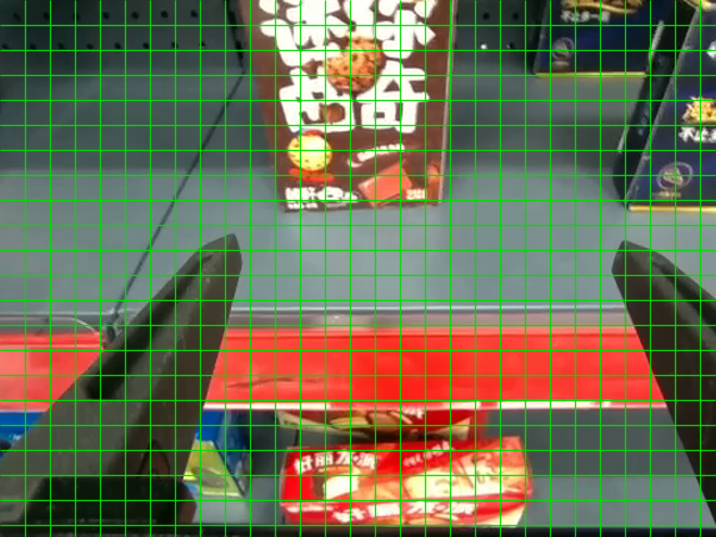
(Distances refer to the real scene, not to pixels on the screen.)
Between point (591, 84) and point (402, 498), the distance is 407 millimeters.
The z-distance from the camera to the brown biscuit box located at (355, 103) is 237 millimeters.
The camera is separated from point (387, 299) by 228 millimeters.
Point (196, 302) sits 101 millimeters from the camera.
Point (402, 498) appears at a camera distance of 464 millimeters.
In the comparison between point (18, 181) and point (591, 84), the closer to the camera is point (18, 181).
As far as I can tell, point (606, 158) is 300 millimeters from the camera.
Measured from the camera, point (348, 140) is 251 millimeters away.
